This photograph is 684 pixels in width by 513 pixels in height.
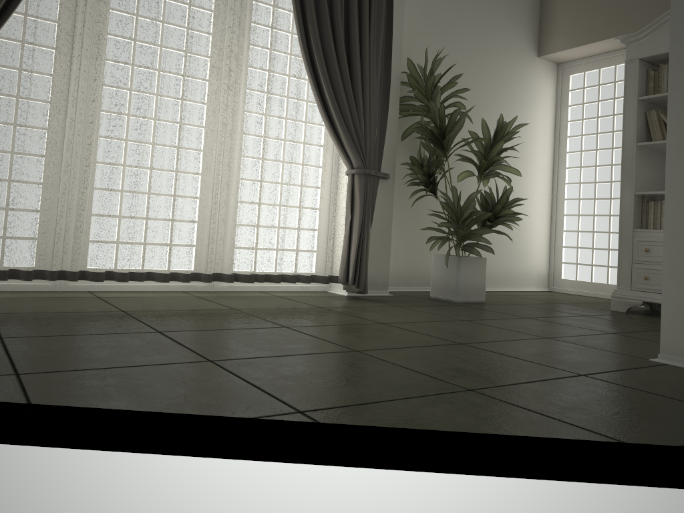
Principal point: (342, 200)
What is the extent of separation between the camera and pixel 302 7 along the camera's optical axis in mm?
4144

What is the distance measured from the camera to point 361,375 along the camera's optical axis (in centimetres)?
196

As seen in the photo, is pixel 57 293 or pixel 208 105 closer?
pixel 57 293

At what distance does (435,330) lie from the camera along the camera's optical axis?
305 cm

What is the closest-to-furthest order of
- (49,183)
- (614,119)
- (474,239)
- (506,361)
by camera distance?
(506,361) < (49,183) < (474,239) < (614,119)

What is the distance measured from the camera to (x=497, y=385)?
1929mm

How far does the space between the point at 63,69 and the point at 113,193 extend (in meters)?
0.77

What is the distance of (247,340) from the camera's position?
96.2 inches

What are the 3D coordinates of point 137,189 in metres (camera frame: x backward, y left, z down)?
(-3.58, 1.24, -0.07)

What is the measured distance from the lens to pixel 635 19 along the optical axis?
5449mm

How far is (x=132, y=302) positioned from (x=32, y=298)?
0.54 meters

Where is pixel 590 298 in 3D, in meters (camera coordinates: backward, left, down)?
(-5.71, -2.40, 0.95)

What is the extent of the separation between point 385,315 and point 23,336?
1945mm

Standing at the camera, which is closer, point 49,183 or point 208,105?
point 49,183

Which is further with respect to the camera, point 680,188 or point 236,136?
point 236,136

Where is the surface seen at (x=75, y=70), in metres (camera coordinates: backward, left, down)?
(-3.42, 1.55, -0.76)

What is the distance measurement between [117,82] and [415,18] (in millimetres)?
2889

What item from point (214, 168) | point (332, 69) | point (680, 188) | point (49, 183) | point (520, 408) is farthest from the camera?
point (332, 69)

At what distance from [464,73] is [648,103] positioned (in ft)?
5.44

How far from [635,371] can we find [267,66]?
2937 mm

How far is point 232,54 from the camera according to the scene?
4014 millimetres

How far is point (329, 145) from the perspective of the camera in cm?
444

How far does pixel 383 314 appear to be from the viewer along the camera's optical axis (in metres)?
3.53
